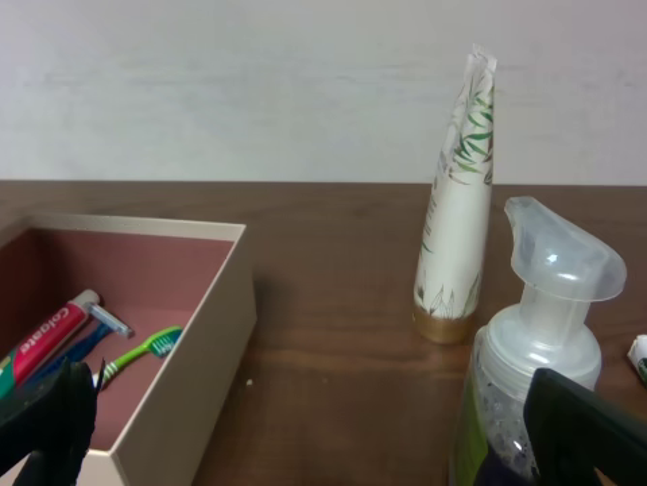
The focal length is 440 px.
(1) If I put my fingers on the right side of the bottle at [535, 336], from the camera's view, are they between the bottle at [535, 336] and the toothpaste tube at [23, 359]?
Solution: No.
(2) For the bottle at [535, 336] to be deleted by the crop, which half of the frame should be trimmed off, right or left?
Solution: Right.
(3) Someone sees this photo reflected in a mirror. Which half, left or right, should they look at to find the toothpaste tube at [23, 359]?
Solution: Right.
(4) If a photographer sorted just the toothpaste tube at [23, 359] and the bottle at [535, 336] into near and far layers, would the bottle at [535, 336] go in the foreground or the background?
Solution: The foreground.
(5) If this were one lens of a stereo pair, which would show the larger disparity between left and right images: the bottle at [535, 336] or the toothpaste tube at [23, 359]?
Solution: The bottle.
